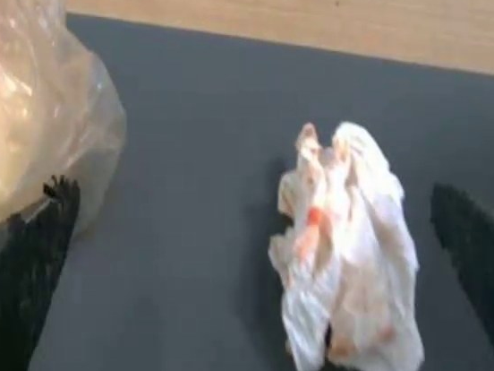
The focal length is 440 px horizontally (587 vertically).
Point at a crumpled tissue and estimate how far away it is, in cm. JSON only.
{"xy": [350, 254], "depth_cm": 12.0}
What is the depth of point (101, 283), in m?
0.143
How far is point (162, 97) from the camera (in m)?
0.198
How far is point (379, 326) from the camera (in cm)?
12.0
